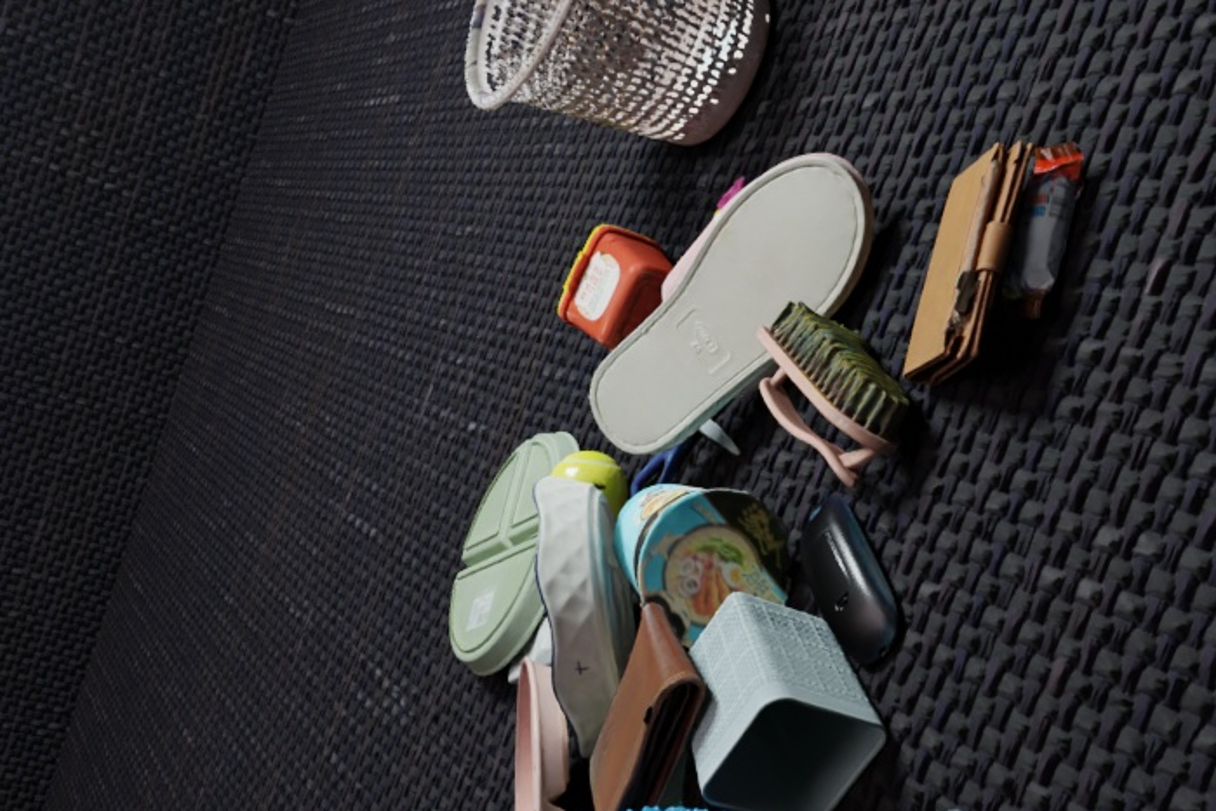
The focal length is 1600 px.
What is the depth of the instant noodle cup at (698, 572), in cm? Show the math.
Edges: (618, 558), (787, 558)
Physical size parallel to the image plane ≈ 11.7 cm
Size in pixels = 787 - 618 = 169 px
Distance from the camera = focal length × physical size / size in pixels = 1600 × 11.7 / 169 = 110.8 cm
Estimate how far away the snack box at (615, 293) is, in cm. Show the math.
Edges: (645, 236), (586, 335)
Physical size parallel to the image plane ≈ 9.6 cm
Size in pixels = √((645 - 586)² + (335 - 236)²) = 115 px
Distance from the camera = focal length × physical size / size in pixels = 1600 × 9.6 / 115 = 133.6 cm
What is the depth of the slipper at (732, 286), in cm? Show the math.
Edges: (601, 432), (859, 174)
Physical size parallel to the image plane ≈ 26.2 cm
Size in pixels = √((859 - 601)² + (432 - 174)²) = 365 px
Distance from the camera = focal length × physical size / size in pixels = 1600 × 26.2 / 365 = 114.8 cm
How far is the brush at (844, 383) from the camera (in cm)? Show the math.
Edges: (773, 321), (893, 452)
Physical size parallel to the image plane ≈ 11.5 cm
Size in pixels = √((893 - 773)² + (452 - 321)²) = 178 px
Distance from the camera = focal length × physical size / size in pixels = 1600 × 11.5 / 178 = 103.4 cm
